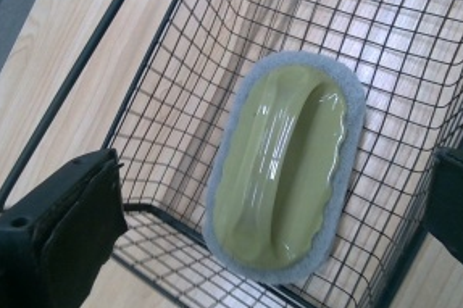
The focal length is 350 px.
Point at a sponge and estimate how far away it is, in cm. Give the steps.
Position in the image: (284, 160)
Opposite edges: (251, 277), (317, 55)
Size in pixels = √((317 − 251)² + (277 − 55)²) = 232 px
Actual size ≈ 13.2 cm
Depth = focal length × actual size / size in pixels = 350 × 13.2 / 232 = 19.9 cm
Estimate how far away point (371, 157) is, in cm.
21.0
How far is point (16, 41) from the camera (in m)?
0.335
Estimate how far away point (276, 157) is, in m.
0.181
